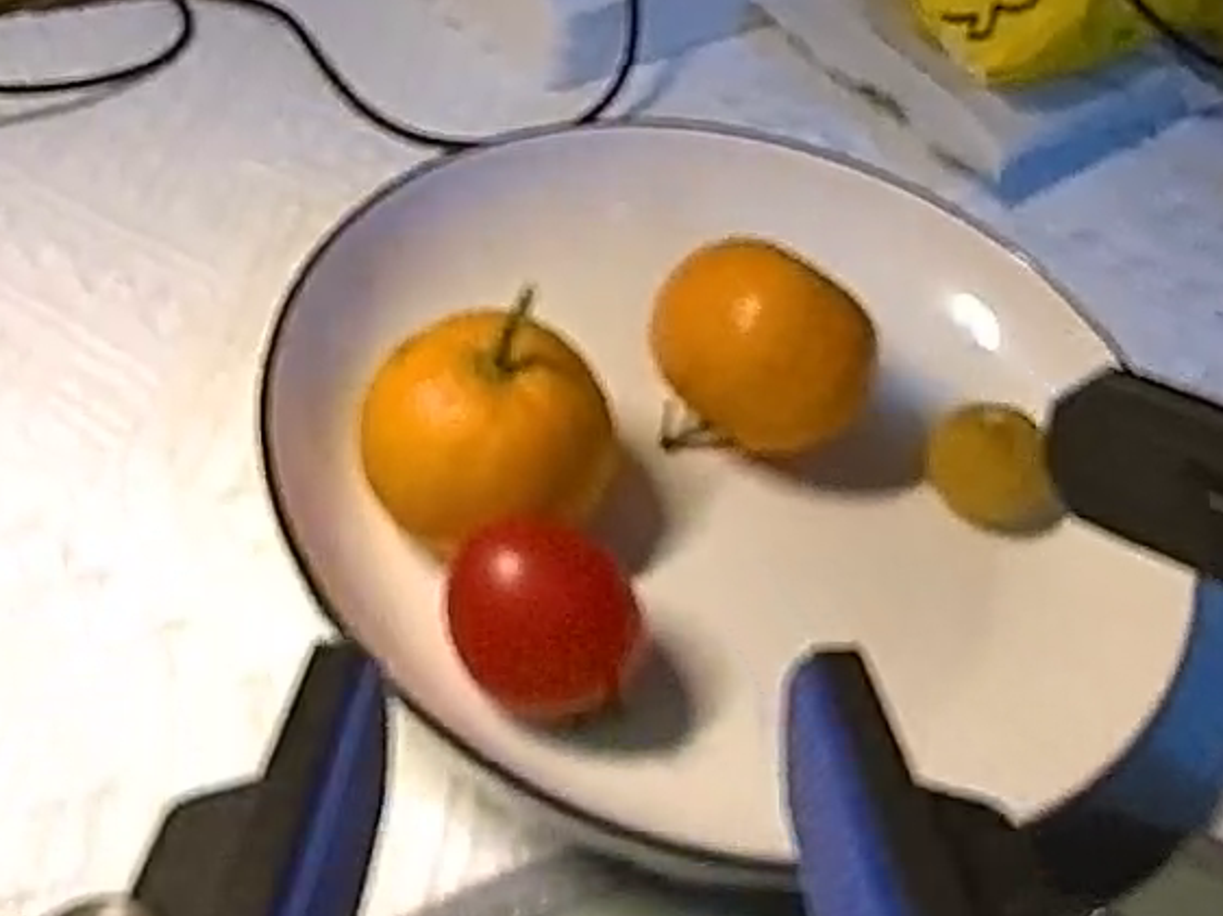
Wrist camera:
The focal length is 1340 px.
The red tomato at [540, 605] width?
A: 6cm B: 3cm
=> B
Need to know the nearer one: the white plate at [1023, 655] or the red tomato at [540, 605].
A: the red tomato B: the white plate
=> A
